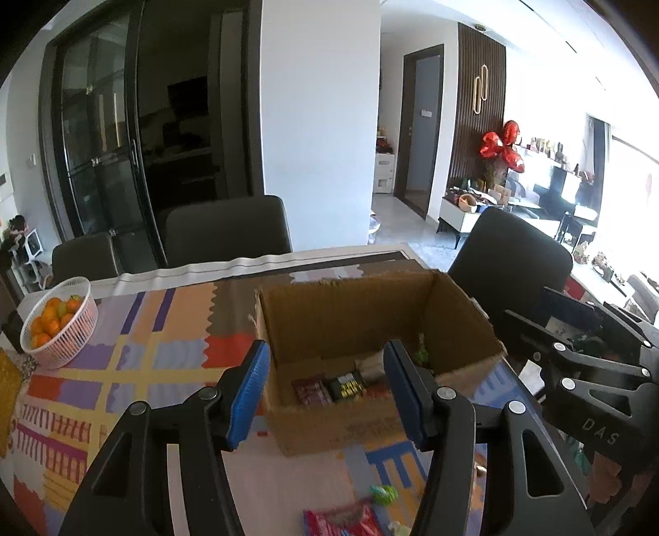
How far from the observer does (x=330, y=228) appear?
1453 millimetres

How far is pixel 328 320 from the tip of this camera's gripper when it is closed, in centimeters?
18.5

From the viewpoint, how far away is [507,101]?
1.620m

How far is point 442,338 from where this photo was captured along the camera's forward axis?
1.022 ft

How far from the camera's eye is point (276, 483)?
0.220 metres

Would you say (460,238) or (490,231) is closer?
(490,231)

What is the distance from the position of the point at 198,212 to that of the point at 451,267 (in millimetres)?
838

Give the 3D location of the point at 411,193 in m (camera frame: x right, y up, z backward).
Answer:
(1.253, 1.286, -3.434)

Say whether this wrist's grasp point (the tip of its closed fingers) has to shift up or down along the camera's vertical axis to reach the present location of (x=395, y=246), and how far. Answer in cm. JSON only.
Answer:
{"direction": "up", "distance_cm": 12.7}

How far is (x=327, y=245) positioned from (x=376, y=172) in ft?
7.529

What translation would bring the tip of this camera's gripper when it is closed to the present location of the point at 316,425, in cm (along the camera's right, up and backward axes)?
(-0.8, -8.3, -5.2)

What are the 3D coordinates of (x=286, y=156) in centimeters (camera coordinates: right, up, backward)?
(-19.9, 62.2, -115.0)

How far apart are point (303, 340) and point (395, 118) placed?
3613 millimetres

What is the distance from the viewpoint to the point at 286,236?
0.717 meters

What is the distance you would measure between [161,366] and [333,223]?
4.055 ft

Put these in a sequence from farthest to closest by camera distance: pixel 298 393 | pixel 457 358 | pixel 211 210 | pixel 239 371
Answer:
pixel 211 210
pixel 298 393
pixel 457 358
pixel 239 371

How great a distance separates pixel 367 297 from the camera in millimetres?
304

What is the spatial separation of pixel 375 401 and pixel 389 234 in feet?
7.702

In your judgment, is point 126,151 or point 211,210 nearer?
point 211,210

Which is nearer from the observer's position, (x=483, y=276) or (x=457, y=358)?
(x=457, y=358)

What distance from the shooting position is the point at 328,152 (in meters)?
1.187

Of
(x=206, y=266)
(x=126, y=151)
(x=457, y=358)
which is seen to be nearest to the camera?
(x=457, y=358)

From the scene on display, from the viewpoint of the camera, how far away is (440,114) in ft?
6.505

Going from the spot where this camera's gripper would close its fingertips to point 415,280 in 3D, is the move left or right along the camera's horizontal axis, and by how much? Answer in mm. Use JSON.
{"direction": "right", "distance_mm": 113}

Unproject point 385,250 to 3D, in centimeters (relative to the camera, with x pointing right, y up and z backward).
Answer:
(15.5, 8.0, -65.2)

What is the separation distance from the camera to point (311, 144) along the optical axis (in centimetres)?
114.1

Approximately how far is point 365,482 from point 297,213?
1.294 meters
